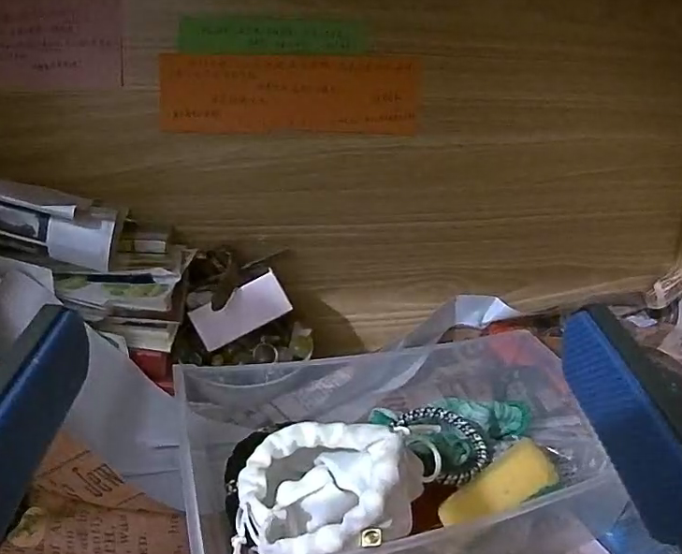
* **est. distance the point at (309, 444) to the white drawstring pouch at (326, 488) (cm):** 2.4
* **viewer distance to the point at (400, 43) (cm):** 42.3
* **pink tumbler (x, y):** No pink tumbler visible
